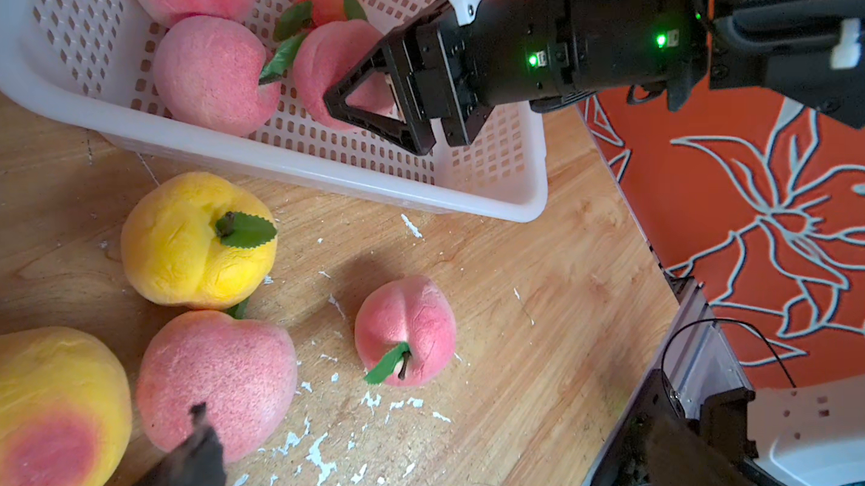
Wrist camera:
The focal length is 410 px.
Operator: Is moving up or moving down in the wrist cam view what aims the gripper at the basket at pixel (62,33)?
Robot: up
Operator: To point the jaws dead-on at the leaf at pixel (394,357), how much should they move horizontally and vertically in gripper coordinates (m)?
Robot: 0.019 m left, 0.115 m down
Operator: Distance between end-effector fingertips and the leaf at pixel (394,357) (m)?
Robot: 0.184 m
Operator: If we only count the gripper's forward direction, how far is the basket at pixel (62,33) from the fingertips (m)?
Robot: 0.169 m
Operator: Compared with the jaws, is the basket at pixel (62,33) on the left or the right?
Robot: left
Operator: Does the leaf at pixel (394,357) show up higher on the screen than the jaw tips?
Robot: yes
